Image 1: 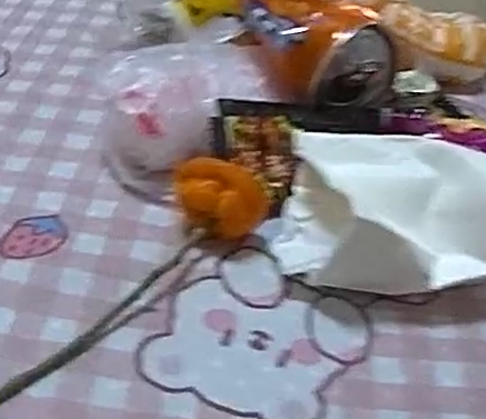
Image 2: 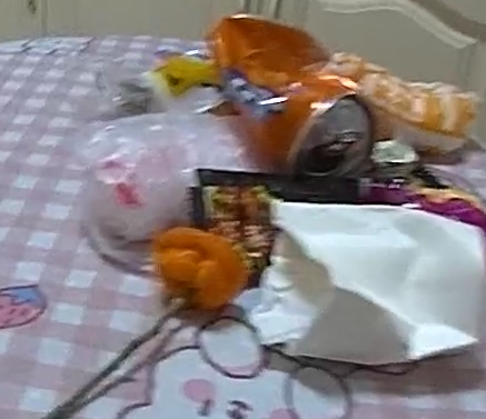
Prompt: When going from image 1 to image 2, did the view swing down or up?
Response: Up

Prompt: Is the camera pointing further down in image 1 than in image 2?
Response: Yes

